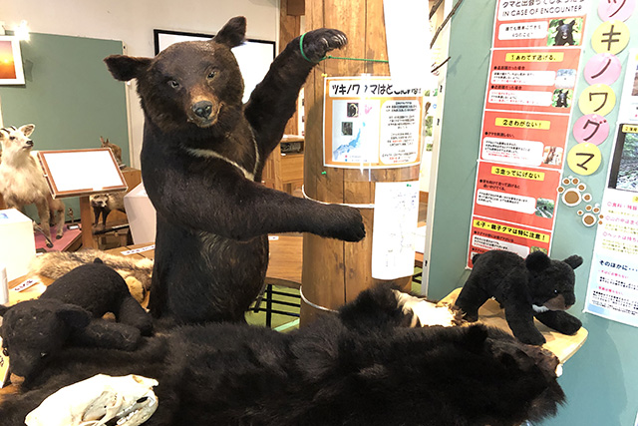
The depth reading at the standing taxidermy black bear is 6.1 feet.
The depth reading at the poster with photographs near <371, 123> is 6.7 feet.
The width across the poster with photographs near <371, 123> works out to 1.2 feet.
